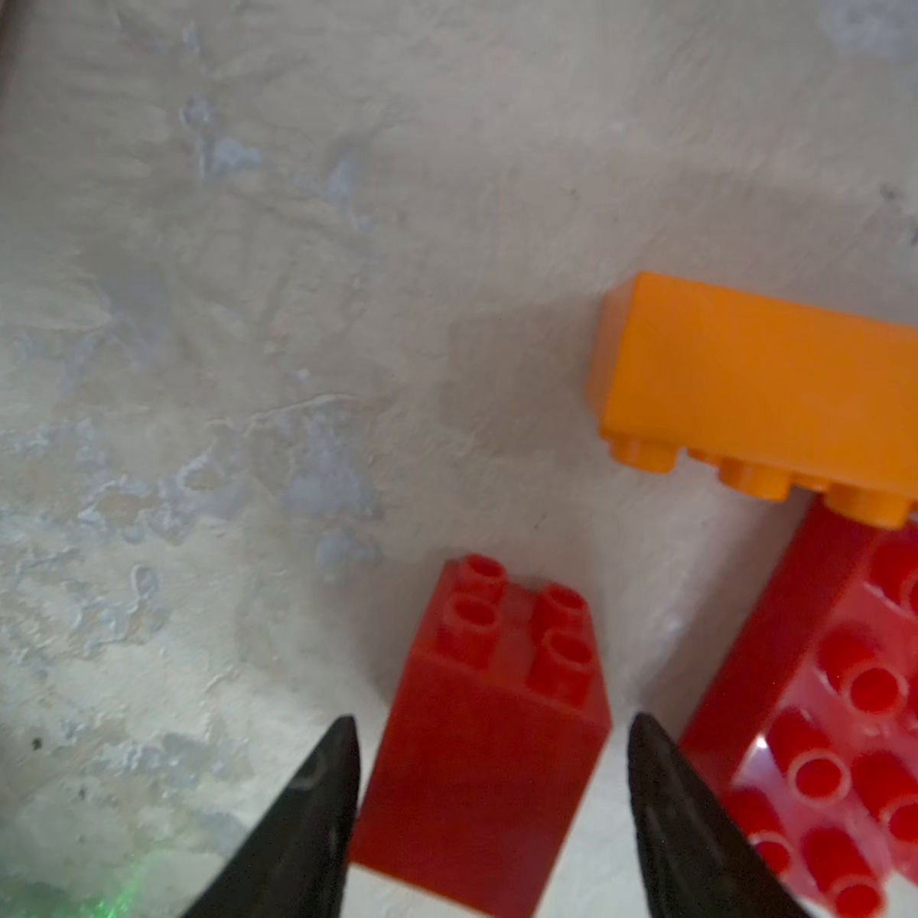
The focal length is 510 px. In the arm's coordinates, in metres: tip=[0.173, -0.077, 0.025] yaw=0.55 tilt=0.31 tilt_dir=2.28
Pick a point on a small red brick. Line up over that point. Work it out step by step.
Small red brick: pixel (483, 762)
Spot straight below the gripper: (496, 735)
Gap right in the image ≈ -0.001 m
Gap up in the image ≈ 0.008 m, after correcting for the viewing angle (in raw pixels, the point is below the landing spot)
Image right, in the arm's axes = (cos(yaw), sin(yaw)) = (cos(0.55), sin(0.55)) = (0.853, 0.523)
Image up, in the arm's axes = (-sin(yaw), cos(yaw)) = (-0.523, 0.853)
Move = gap right * image right + gap up * image up = -0.001 * (0.853, 0.523) + 0.008 * (-0.523, 0.853) = (-0.005, 0.006) m
New position = tip + move = (0.173, -0.077) + (-0.005, 0.006) = (0.168, -0.071) m
Length of the move = sqrt((-0.005)^2 + 0.006^2) = 0.008 m
Lined up already (within 0.02 m)? 0.008 < 0.02, so yes
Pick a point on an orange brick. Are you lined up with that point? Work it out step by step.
Orange brick: pixel (875, 406)
Spot straight below the gripper: (496, 735)
Gap right in the image ≈ 0.048 m
Gap up in the image ≈ 0.059 m
Image right, in the arm's axes = (cos(yaw), sin(yaw)) = (cos(0.55), sin(0.55)) = (0.853, 0.523)
Image up, in the arm's axes = (-sin(yaw), cos(yaw)) = (-0.523, 0.853)
Move = gap right * image right + gap up * image up = 0.048 * (0.853, 0.523) + 0.059 * (-0.523, 0.853) = (0.010, 0.075) m
New position = tip + move = (0.173, -0.077) + (0.010, 0.075) = (0.183, -0.002) m
Length of the move = sqrt(0.010^2 + 0.075^2) = 0.076 m
Lined up (within 0.02 m)? 0.076 >= 0.02, so no
